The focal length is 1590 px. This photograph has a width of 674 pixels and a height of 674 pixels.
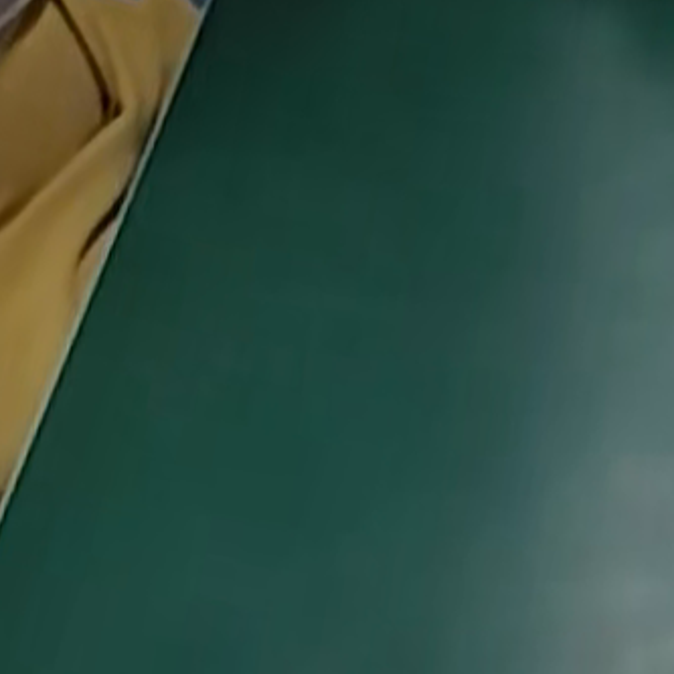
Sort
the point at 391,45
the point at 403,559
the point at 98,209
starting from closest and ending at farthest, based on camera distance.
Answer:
the point at 403,559 → the point at 391,45 → the point at 98,209

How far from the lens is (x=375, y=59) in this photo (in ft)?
2.013

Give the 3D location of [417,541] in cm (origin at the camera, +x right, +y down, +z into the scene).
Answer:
(2.3, 5.9, 45.4)

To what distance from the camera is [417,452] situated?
1.572 feet

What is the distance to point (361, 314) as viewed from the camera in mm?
531

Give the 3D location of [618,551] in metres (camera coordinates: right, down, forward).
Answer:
(0.077, 0.059, 0.432)

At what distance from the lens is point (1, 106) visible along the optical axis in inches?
29.93

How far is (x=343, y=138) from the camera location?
1.928 feet

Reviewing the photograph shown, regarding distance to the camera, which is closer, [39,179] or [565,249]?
[565,249]

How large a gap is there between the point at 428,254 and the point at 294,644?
168 millimetres

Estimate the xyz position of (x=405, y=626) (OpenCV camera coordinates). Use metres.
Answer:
(0.019, 0.079, 0.429)

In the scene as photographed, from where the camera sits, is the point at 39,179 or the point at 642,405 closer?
the point at 642,405

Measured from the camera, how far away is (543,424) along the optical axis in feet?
1.545

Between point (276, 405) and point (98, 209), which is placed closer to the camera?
point (276, 405)

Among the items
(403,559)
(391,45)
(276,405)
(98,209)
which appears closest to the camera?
(403,559)

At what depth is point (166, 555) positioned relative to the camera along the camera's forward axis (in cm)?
46.3

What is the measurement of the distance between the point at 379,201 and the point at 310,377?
86 millimetres

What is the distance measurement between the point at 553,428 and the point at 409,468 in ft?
0.146

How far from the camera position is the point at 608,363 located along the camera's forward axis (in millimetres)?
476

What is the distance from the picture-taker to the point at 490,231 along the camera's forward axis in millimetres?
540

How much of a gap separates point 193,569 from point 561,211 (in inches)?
7.08

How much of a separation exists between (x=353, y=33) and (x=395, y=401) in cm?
18.1

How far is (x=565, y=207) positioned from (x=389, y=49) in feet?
0.403
